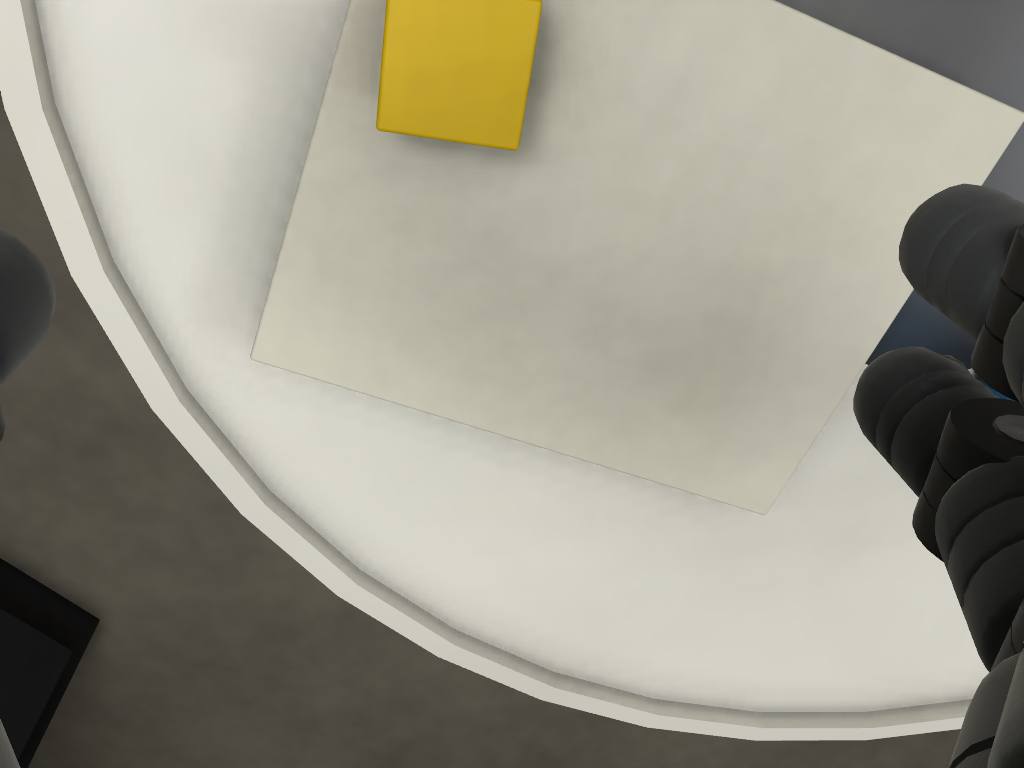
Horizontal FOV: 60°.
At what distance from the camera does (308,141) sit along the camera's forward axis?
1.485 feet

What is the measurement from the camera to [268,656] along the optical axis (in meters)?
1.619

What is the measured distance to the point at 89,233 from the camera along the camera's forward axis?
45.6 centimetres

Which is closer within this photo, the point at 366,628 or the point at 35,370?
the point at 35,370

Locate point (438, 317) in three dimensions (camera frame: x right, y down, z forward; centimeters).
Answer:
(-3.9, -3.5, 47.2)

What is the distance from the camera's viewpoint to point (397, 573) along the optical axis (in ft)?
1.958

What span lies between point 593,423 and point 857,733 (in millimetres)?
368

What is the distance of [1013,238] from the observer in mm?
129

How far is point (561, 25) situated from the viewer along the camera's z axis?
1.320ft

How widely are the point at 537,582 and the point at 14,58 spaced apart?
0.425m

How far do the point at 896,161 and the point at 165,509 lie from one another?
4.242ft

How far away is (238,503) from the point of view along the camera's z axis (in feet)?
1.801

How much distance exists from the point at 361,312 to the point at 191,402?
0.128 meters

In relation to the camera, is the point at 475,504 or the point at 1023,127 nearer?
the point at 1023,127

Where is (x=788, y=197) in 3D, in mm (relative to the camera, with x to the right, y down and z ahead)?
(139, -94, 448)

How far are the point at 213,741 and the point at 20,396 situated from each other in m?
0.794

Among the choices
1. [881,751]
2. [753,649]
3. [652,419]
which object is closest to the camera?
[652,419]

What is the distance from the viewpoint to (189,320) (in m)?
0.499

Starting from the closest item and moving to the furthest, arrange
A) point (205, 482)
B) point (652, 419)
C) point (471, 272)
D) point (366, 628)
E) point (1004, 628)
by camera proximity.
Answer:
point (1004, 628) → point (471, 272) → point (652, 419) → point (205, 482) → point (366, 628)

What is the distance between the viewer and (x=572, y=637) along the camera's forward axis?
2.079 ft

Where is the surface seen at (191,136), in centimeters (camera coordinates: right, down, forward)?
(-16.1, -12.4, 44.9)

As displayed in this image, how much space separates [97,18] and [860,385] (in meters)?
0.403

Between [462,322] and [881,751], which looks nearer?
[462,322]
